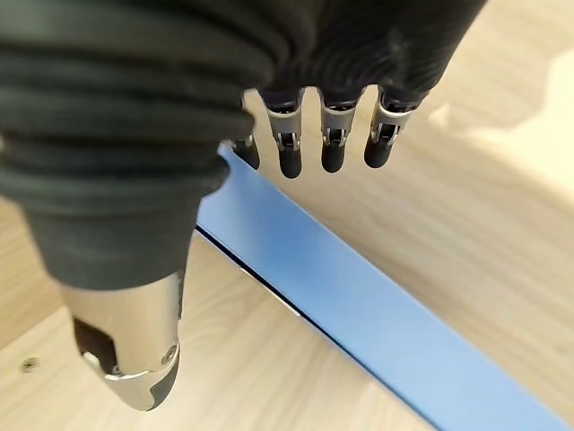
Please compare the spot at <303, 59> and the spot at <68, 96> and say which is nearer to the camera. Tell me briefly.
I'd say the spot at <68, 96>.

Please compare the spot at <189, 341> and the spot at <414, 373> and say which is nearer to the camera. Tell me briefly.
I'd say the spot at <414, 373>.

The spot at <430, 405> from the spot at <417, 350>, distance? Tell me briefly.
I'd say 2.1 cm.

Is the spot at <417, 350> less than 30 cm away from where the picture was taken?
Yes

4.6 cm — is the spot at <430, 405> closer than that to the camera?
No

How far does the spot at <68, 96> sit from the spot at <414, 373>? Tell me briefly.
Estimated: 13.5 cm.

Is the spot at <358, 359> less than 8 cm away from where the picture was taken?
No

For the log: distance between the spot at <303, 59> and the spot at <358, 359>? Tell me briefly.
About 10.7 cm, straight-line.

